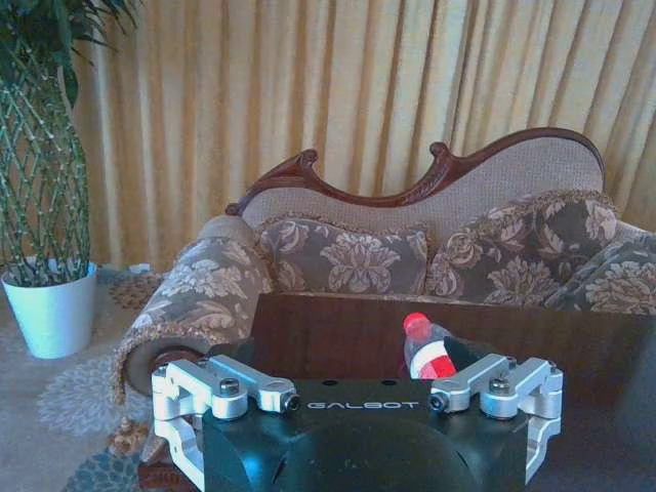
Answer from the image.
[request] What margin of depth does the spot at pixel column 147, row 83 have over the spot at pixel column 390, row 338?
[reply] Something like 1.52 m.
[request] In terms of distance to the camera, which is greater: the spot at pixel column 216, row 292 or the spot at pixel column 238, row 17?
[reply] The spot at pixel column 238, row 17 sits farther back.
[request] The spot at pixel column 298, row 86 — depth?
[reply] Estimated at 2.12 m.
[request] Where along the depth axis is the spot at pixel column 127, row 230, counting from the camera?
[reply] It's 2.30 m away.
[request] Range to the spot at pixel column 182, row 304?
[reply] The spot at pixel column 182, row 304 sits about 0.98 m away.
